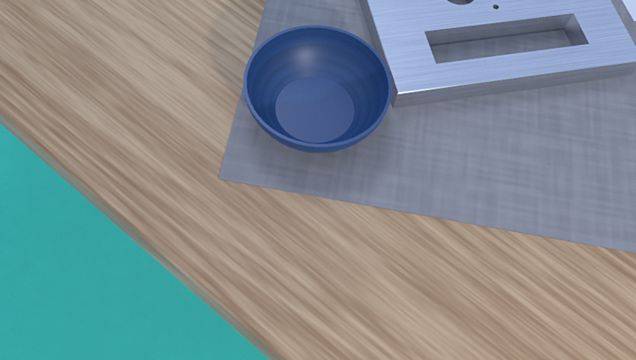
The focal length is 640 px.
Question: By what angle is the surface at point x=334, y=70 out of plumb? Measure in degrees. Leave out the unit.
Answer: 47

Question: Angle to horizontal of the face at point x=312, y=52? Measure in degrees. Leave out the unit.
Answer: 52

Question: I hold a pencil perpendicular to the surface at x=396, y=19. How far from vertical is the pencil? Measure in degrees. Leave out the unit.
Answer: 0

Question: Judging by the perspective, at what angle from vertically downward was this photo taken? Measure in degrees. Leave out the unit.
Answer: 28

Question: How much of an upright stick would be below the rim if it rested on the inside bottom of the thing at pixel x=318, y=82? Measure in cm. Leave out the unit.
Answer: 2.6

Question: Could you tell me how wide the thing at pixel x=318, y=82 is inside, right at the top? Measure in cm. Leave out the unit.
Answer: 8.0

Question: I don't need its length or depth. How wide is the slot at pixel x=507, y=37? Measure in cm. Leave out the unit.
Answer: 2.6

